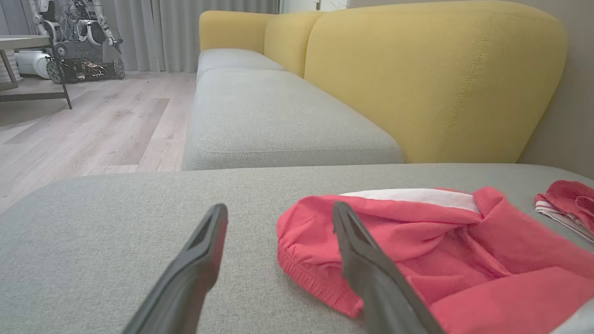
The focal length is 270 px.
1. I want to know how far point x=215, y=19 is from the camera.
Approximately 254.7cm.
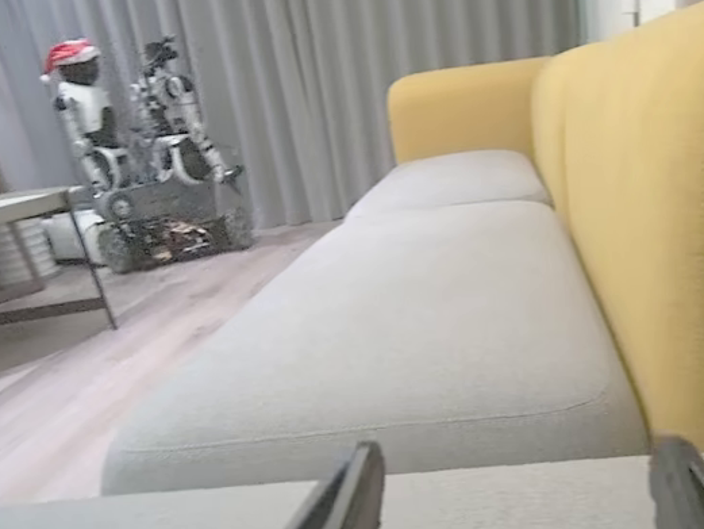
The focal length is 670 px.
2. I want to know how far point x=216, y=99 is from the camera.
Approximately 397.9cm.
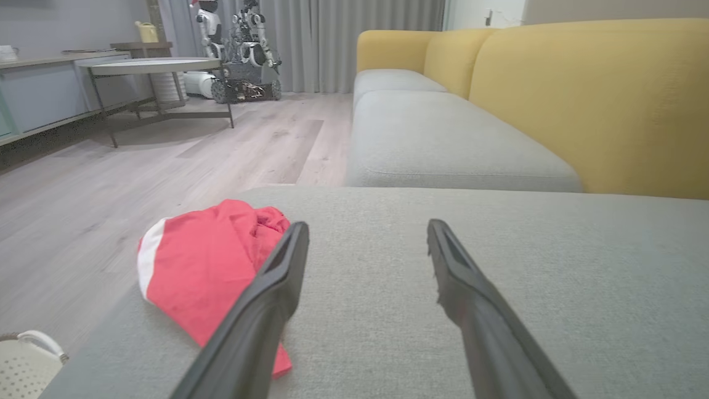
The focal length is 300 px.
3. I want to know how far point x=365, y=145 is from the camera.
Approximately 82.0cm.
